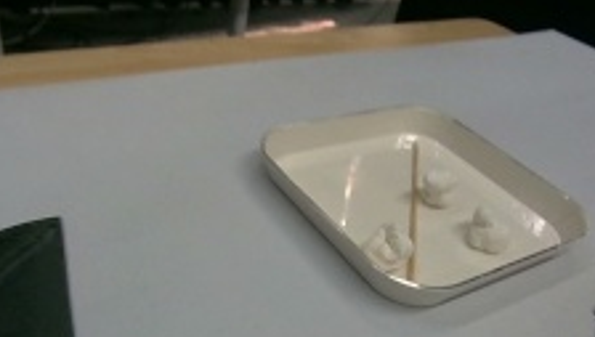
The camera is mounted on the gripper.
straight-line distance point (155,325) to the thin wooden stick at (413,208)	7 in
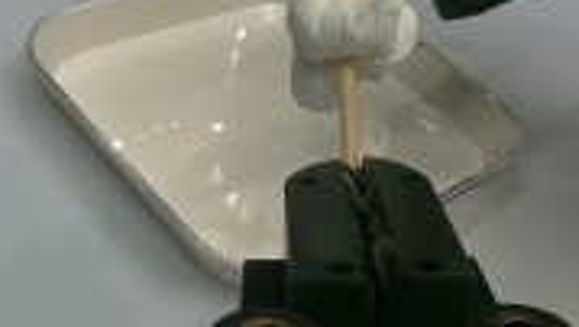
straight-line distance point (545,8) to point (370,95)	6 in
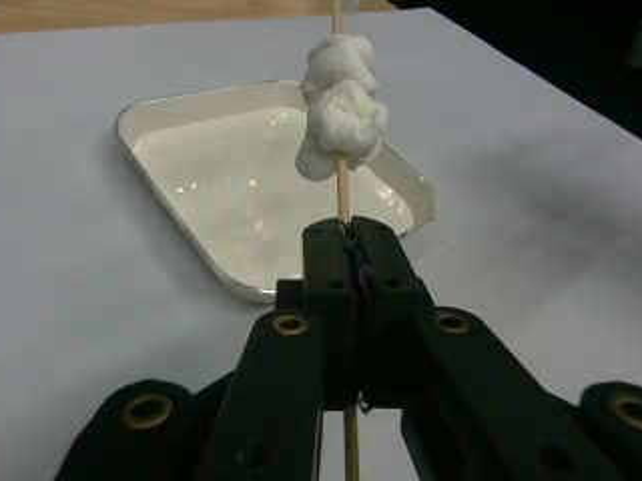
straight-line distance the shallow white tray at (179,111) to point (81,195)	3 in
